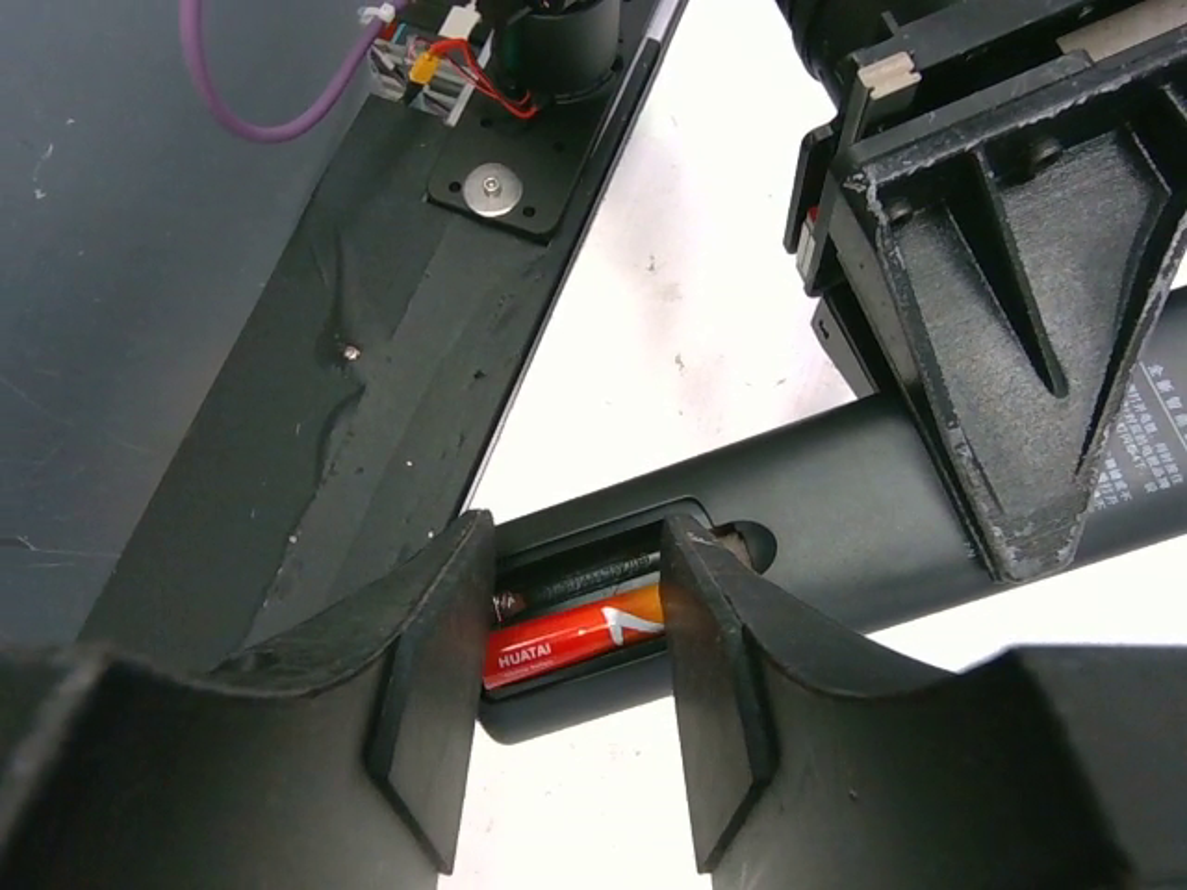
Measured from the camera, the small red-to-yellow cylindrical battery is 6 inches away.
